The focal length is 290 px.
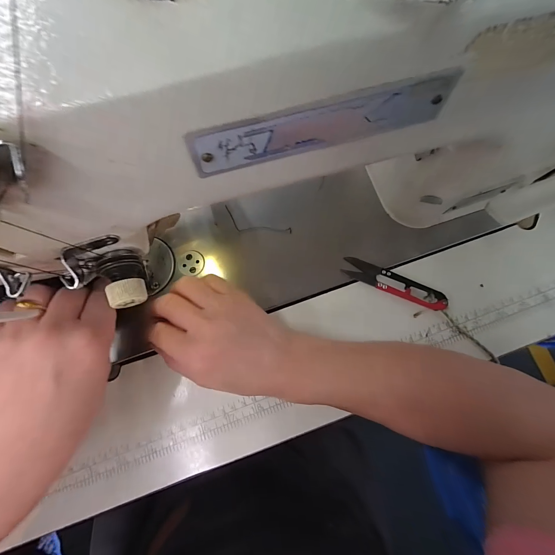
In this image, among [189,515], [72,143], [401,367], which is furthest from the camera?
[189,515]

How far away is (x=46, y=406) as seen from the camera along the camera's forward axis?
0.16m

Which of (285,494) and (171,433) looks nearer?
(171,433)

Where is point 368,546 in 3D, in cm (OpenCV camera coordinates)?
(10.9, 32.0, 34.0)

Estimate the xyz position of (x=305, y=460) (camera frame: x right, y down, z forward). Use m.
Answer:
(0.038, 0.244, 0.381)

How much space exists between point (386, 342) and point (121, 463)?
0.26 meters

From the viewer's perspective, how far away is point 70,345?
0.17 meters

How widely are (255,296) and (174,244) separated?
10.3 centimetres

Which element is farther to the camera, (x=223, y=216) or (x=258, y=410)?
(x=223, y=216)

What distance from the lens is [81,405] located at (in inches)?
7.04

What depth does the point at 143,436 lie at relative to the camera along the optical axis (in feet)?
0.86

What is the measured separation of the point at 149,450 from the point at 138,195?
0.798ft

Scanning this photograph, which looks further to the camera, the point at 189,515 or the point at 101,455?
the point at 189,515

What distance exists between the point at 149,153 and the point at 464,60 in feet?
0.39

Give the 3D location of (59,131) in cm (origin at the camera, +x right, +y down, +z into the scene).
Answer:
(-6.6, -4.5, 8.7)

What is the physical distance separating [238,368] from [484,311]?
250 millimetres

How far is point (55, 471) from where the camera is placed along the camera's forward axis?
173mm

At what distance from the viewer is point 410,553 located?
0.42 meters

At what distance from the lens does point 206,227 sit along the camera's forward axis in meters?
0.30

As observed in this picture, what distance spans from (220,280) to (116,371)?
0.443 feet

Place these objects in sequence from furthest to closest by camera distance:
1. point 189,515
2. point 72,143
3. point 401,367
1. point 189,515
2. point 401,367
3. point 72,143

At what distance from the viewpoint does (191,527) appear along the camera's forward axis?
350mm

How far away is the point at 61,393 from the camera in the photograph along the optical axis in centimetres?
16.8
